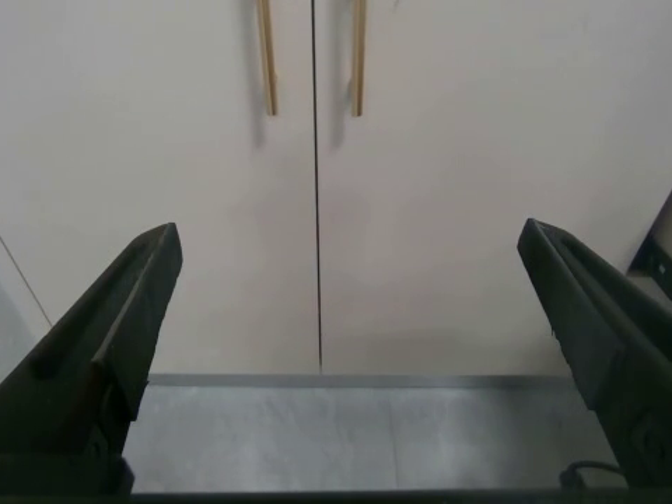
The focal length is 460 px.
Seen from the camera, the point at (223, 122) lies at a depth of 18.2 inches.
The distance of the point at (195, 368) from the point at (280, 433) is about 7.7 inches.
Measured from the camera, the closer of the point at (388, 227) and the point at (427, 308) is the point at (388, 227).
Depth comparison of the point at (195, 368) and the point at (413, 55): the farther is the point at (195, 368).
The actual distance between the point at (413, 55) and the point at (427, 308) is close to 14.2 inches.
